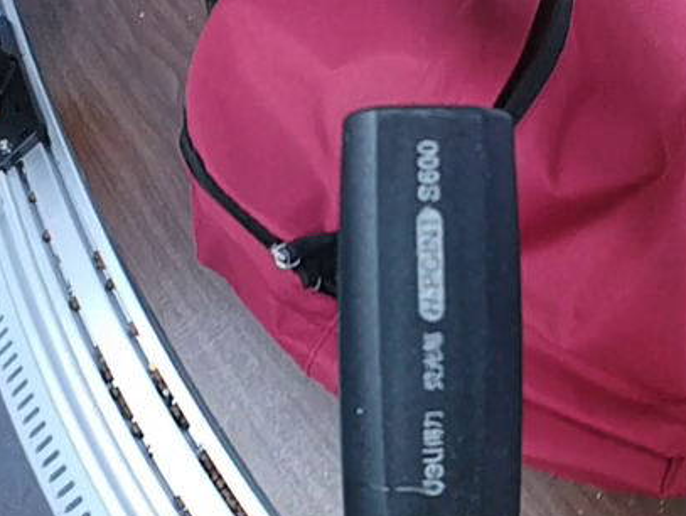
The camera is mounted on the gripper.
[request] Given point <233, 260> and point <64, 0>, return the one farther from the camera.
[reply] Probably point <64, 0>.
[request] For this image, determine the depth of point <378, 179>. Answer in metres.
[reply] Roughly 0.075m from the viewpoint.
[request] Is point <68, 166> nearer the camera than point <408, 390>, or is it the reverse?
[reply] Going with point <408, 390>.
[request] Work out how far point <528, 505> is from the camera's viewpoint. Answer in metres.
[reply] It's roughly 0.261m from the lens.
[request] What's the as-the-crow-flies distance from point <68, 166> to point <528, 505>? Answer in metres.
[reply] roughly 0.384m
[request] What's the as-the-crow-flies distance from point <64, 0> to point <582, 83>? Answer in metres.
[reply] approx 0.489m
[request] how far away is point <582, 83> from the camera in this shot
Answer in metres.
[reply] Depth: 0.218m.
